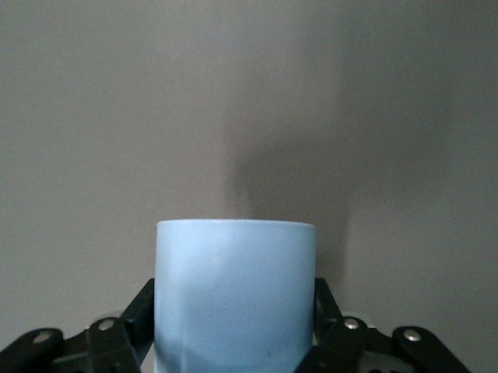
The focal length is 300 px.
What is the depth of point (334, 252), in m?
0.227
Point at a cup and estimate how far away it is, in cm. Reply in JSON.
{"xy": [234, 291], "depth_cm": 10.3}
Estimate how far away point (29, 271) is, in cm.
24.9
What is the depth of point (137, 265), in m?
0.240
